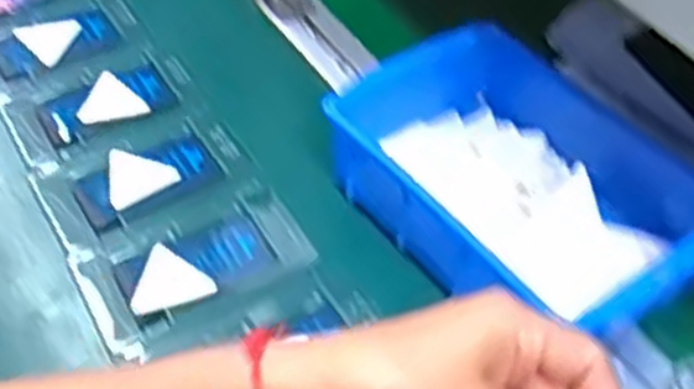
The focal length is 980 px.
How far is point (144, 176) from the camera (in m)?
0.605
